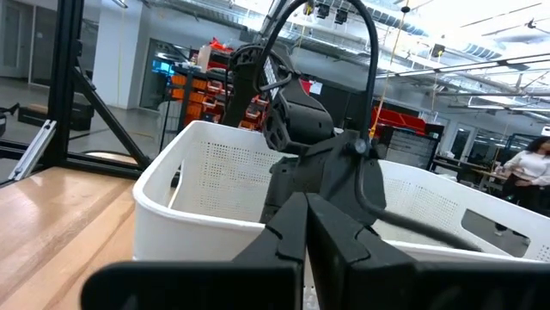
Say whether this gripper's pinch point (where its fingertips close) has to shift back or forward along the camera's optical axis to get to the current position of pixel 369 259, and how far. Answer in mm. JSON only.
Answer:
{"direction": "back", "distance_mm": 51}

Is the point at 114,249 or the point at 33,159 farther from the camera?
the point at 33,159

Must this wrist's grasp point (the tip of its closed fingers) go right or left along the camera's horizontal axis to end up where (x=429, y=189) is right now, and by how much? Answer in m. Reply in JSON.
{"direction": "right", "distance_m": 0.214}

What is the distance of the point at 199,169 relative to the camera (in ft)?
1.214

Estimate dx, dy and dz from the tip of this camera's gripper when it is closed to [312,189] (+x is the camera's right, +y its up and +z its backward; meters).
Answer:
(0.020, -0.010, -0.125)

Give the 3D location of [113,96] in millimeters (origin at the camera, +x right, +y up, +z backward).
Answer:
(-2799, 1013, -4732)

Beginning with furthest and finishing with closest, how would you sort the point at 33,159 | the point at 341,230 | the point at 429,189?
the point at 33,159, the point at 429,189, the point at 341,230

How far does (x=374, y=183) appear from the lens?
0.770 ft

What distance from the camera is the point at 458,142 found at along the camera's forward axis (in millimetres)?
4930

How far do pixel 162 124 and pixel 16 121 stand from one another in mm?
2151

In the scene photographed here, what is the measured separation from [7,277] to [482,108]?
6221 millimetres

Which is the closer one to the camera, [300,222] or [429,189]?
[300,222]

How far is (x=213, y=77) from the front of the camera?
2.319 metres

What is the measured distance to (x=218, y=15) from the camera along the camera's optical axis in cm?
460.3

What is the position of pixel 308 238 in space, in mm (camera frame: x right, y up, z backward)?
(10, -26, -89)

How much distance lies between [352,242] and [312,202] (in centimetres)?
2.9

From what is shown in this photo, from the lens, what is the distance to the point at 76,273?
1.134 ft

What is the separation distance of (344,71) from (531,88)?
10.489ft

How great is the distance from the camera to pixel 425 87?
503.6cm

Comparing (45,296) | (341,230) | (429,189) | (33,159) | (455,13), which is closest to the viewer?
(341,230)

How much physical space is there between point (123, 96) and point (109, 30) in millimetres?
1084

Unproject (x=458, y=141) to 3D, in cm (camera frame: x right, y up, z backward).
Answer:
(325.7, 25.8, -492.8)

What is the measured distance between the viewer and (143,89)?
191.24 inches

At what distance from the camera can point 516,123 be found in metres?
4.893

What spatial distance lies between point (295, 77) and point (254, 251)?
0.345 meters

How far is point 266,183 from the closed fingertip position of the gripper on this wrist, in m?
0.288

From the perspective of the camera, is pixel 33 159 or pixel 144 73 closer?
pixel 33 159
